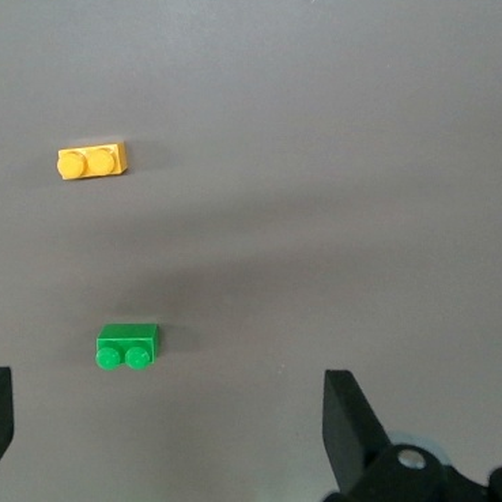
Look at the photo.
Operator: How far must the end effector move forward until its tips are level with the green two-stud brick at x=127, y=347 in inches? Answer in JSON.
Robot: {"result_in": 15.7}
Operator: Report the distance the yellow block at x=91, y=162 lies ahead of the fingertips along the gripper's heading. Answer in inches. Answer in JSON.
Robot: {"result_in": 14.9}
Operator: My camera shows the yellow block at x=91, y=162; should I move up or down in this frame to point straight at it? Answer in JSON.
Robot: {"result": "up"}
Operator: Need the left-right offset of the yellow block at x=91, y=162 wrt the fingertips. Answer in inches. Answer in JSON. Positive means right.
Robot: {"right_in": -4.1}
Operator: Should the TCP slide left or right to align with the green two-stud brick at x=127, y=347? Answer in JSON.
Robot: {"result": "left"}
